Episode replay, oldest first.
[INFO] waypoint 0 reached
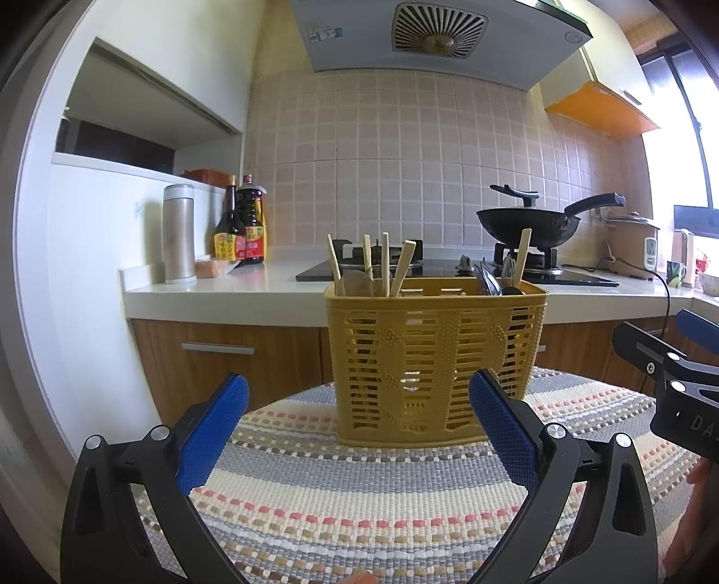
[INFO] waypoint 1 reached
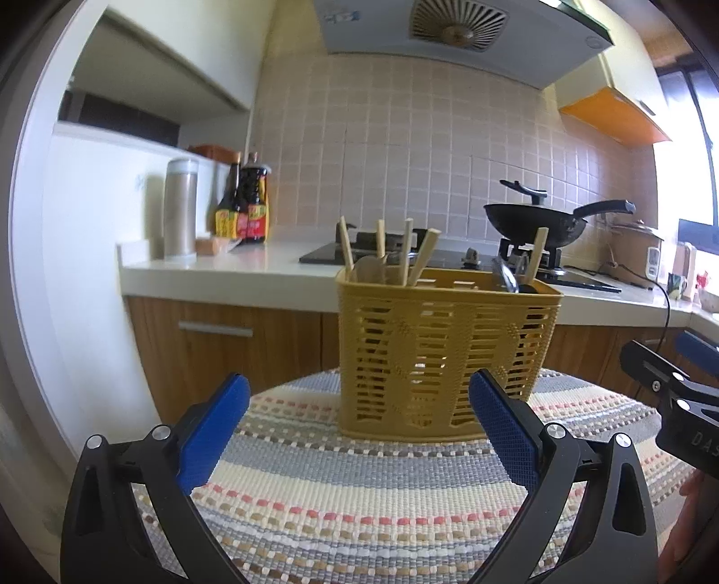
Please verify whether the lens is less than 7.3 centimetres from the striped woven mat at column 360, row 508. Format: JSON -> {"answer": false}
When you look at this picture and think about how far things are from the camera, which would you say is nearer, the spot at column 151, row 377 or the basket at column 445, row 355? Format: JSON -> {"answer": "basket at column 445, row 355"}
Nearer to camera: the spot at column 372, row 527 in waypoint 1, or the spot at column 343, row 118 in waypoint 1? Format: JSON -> {"answer": "spot at column 372, row 527 in waypoint 1"}
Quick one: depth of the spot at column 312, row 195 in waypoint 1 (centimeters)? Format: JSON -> {"answer_cm": 89.4}
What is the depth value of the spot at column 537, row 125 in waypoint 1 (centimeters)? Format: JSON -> {"answer_cm": 76.7}
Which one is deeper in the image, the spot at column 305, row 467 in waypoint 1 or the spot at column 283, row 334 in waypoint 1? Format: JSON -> {"answer": "spot at column 283, row 334 in waypoint 1"}
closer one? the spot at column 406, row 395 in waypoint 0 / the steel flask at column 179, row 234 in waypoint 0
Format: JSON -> {"answer": "spot at column 406, row 395 in waypoint 0"}
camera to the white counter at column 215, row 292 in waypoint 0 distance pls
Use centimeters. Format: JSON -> {"answer_cm": 37.6}
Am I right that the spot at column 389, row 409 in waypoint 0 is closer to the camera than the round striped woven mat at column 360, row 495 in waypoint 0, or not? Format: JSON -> {"answer": false}
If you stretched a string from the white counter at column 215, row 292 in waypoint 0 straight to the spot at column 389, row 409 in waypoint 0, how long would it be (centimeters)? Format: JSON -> {"answer_cm": 30.4}
